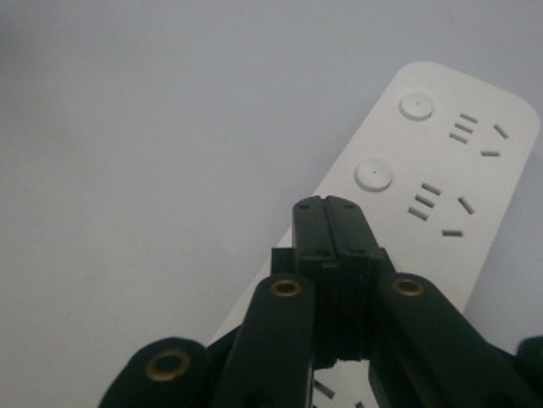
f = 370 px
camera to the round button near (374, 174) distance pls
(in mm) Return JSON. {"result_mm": 147}
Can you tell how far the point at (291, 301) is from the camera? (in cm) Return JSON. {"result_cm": 6.6}
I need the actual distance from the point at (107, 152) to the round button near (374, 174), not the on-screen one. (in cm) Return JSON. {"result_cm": 13.9}
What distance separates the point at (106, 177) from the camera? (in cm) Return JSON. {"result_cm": 19.2}
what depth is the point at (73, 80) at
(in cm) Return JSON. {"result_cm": 22.5}
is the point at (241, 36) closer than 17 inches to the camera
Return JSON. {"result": true}
